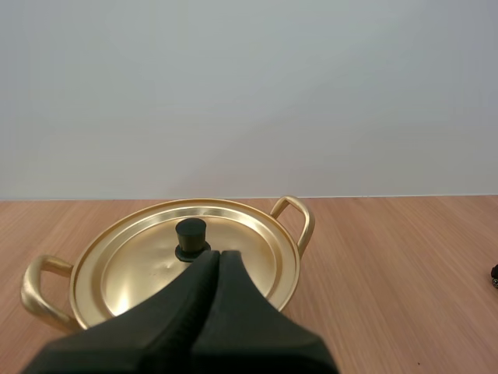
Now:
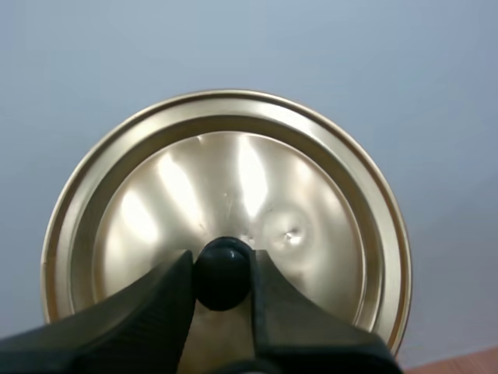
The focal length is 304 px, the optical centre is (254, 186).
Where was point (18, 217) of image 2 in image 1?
out of view
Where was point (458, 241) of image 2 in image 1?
[463, 25]
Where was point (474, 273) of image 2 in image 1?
[468, 82]
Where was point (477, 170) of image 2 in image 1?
out of view
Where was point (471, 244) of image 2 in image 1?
[475, 35]
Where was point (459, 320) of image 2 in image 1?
[439, 146]
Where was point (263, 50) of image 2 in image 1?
out of view
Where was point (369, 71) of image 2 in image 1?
out of view
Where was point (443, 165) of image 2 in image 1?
out of view
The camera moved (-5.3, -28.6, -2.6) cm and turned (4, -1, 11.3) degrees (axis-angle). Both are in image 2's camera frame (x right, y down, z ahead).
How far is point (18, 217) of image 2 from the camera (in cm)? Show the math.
In image 1: out of view, so can't triangulate
Depth ≈ 28.5 cm
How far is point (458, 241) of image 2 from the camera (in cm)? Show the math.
In image 1: (463, 25)
Lens distortion: small
Corrected for the turn = (463, 25) rotated by (-4, 1, -11.3) degrees = (430, 13)
Parallax in y = 13 − 241 = -228 px
Pixels from centre = 13 − 186 = -173 px
Depth = (focal length × move down − pixels from centre × move ahead) ÷ parallax = (304 × (-28.6) − (-173) × (-2.6)) ÷ (-228) = (-8694.4 − 449.8) ÷ (-228) = -9144.2 ÷ (-228) = 40.1 cm
